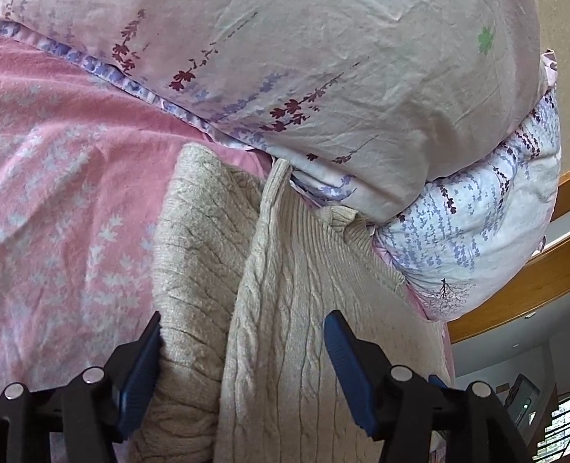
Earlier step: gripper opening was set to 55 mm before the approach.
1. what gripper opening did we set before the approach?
55 mm
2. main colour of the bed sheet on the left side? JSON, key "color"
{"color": "pink"}
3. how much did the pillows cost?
can't tell from the photo
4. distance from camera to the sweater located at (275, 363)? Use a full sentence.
The sweater located at (275, 363) lies at roughly 13.1 cm from the camera.
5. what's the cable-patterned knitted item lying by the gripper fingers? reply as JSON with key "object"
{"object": "sweater"}
